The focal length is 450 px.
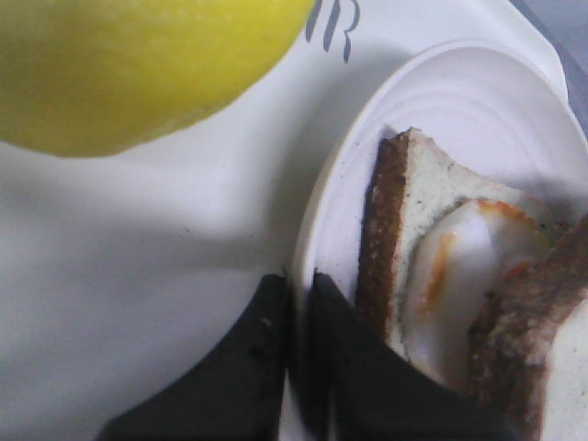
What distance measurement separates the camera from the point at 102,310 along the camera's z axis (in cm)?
11.5

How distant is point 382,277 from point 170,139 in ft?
0.265

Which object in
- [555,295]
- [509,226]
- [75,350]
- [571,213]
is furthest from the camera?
[571,213]

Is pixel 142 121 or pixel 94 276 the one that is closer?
pixel 142 121

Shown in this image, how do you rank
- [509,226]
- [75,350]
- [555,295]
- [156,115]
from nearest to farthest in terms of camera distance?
1. [156,115]
2. [75,350]
3. [555,295]
4. [509,226]

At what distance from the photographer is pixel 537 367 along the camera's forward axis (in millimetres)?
137

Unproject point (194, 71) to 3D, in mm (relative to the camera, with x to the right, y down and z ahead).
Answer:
(-19, -24, 84)

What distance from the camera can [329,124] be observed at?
18.4 centimetres

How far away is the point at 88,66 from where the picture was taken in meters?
0.075

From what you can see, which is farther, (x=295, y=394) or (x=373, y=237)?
(x=373, y=237)

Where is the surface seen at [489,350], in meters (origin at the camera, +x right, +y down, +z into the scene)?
(0.065, 0.050, 0.151)

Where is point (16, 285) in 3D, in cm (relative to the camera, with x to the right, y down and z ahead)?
(-6.3, 1.9, 10.3)

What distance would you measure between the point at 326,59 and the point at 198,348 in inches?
4.80

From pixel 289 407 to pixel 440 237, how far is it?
79mm

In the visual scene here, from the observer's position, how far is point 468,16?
27.8cm

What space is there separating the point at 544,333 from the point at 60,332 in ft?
0.444

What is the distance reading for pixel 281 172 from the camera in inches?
6.42

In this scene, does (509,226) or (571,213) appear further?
(571,213)

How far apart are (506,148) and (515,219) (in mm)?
42

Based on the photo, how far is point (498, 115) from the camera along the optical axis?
0.199 metres

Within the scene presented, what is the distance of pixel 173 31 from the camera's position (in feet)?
0.253

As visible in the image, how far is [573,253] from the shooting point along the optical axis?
16.6 cm
